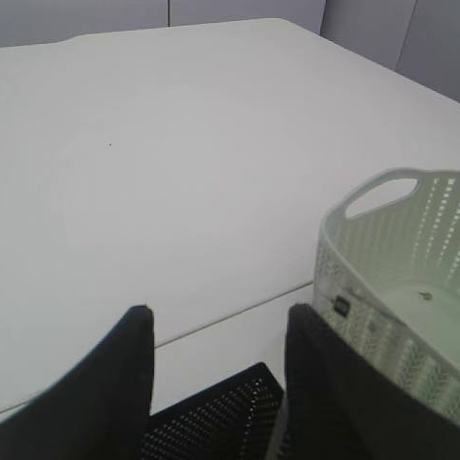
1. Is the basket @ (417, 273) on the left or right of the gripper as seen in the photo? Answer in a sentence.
Compared with the jaws, the basket @ (417, 273) is off to the right.
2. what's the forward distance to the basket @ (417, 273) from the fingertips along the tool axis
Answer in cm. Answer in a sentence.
In the pointing direction, the distance still to close between the jaws and the basket @ (417, 273) is 21.6 centimeters.
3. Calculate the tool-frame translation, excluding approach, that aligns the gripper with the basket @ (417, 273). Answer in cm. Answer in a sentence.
To center the basket @ (417, 273) on the tool axis, the gripper moves 15.0 centimeters to the right and 9.6 centimeters down.
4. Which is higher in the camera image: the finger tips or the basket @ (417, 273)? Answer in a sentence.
In the camera image, the basket @ (417, 273) appears higher than the finger tips.
